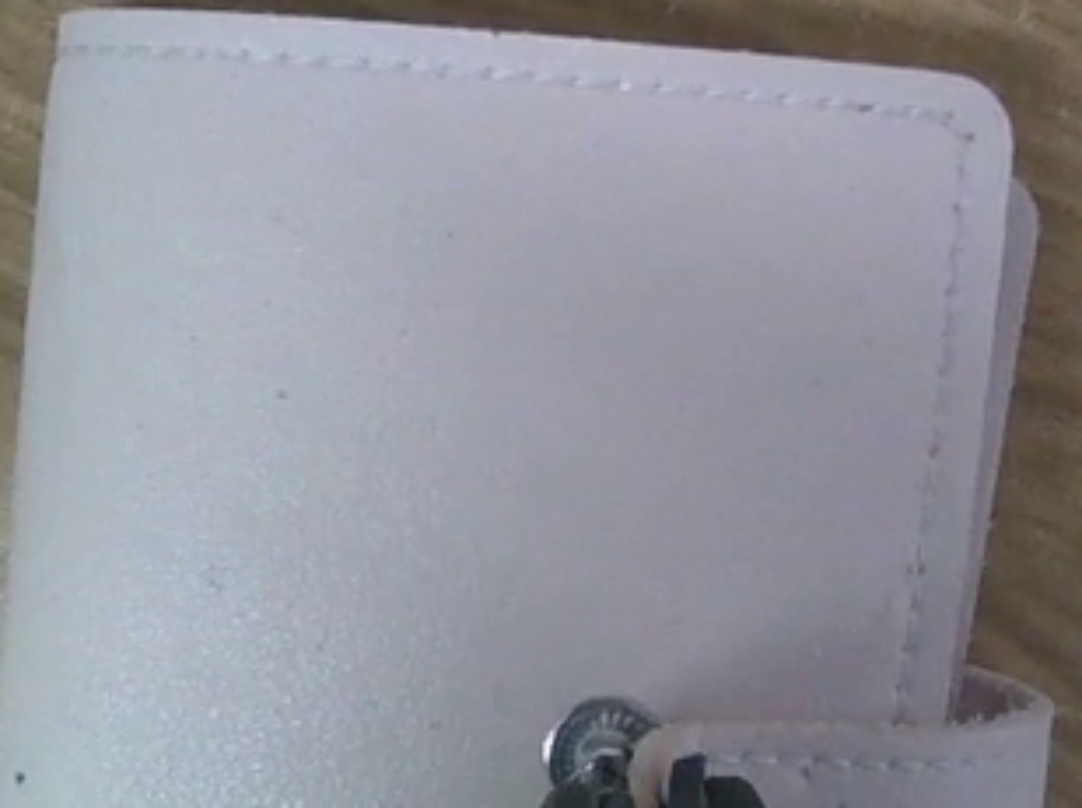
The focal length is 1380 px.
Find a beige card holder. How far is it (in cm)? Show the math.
Position in the image: (488, 383)
Opposite edges: (10, 610), (1036, 694)
Apparent span = √((1036 - 10)² + (694 - 610)²) = 1029 px
Actual span ≈ 8.1 cm
Depth = focal length · actual span / apparent span = 1380 · 8.1 / 1029 = 10.9 cm
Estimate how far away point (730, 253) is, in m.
0.099
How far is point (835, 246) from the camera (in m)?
0.098
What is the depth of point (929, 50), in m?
0.113
